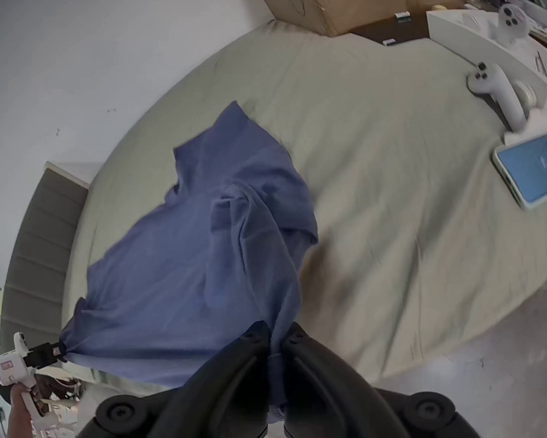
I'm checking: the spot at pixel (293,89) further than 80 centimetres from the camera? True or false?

false

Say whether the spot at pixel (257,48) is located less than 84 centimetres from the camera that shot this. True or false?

true

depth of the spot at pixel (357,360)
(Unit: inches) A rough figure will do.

approximately 6 inches

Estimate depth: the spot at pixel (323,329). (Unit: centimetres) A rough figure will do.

approximately 17 centimetres

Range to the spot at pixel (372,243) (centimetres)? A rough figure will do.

approximately 18 centimetres

